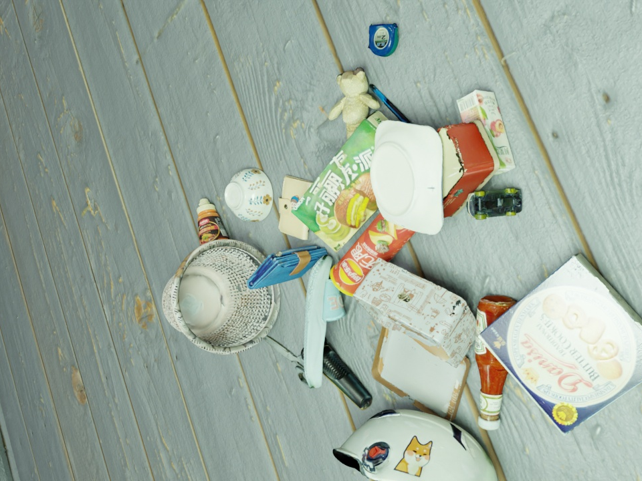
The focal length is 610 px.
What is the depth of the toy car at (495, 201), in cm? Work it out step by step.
Edge pixels: (467, 206), (522, 200)
Actual size across the view ≈ 8.1 cm
Size in pixels = √((522 − 467)² + (206 − 200)²) = 55 px
Distance = focal length × actual size / size in pixels = 610 × 8.1 / 55 = 89.8 cm
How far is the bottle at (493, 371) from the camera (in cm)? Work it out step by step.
Edge pixels: (498, 295), (481, 428)
Actual size across the view ≈ 20.6 cm
Size in pixels = √((498 − 481)² + (428 − 295)²) = 134 px
Distance = focal length × actual size / size in pixels = 610 × 20.6 / 134 = 93.8 cm
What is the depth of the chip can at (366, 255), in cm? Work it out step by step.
Edge pixels: (397, 225), (340, 291)
Actual size across the view ≈ 15.0 cm
Size in pixels = √((397 − 340)² + (291 − 225)²) = 87 px
Distance = focal length × actual size / size in pixels = 610 × 15.0 / 87 = 105.2 cm
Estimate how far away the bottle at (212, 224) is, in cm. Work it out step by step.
Edge pixels: (203, 197), (213, 241)
Actual size across the view ≈ 9.8 cm
Size in pixels = √((213 − 203)² + (241 − 197)²) = 45 px
Distance = focal length × actual size / size in pixels = 610 × 9.8 / 45 = 132.8 cm
